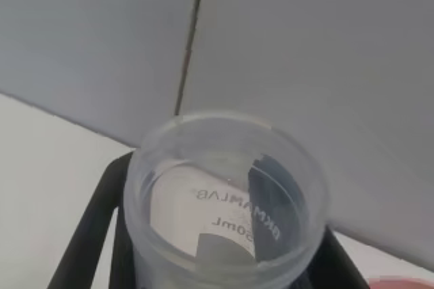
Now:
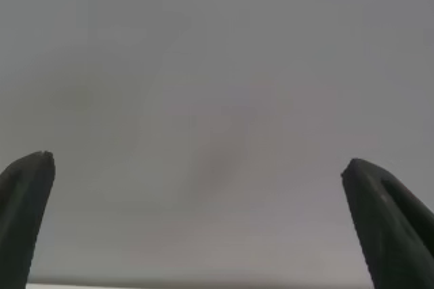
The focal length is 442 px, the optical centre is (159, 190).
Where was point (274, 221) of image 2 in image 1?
out of view
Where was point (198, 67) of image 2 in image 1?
out of view
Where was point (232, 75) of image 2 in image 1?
out of view
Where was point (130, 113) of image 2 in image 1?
[387, 110]
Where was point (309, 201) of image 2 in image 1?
out of view
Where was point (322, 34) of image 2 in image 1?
out of view
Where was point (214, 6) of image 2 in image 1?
out of view
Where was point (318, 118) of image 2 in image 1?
out of view
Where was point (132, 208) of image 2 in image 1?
[343, 169]
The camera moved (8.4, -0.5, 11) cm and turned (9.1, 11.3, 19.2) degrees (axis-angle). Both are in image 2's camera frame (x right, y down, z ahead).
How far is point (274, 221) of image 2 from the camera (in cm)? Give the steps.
Match in image 1: out of view, so can't triangulate
Estimated depth ≈ 25.2 cm
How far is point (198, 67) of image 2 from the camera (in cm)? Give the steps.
Match in image 1: out of view, so can't triangulate
Estimated depth ≈ 18.3 cm
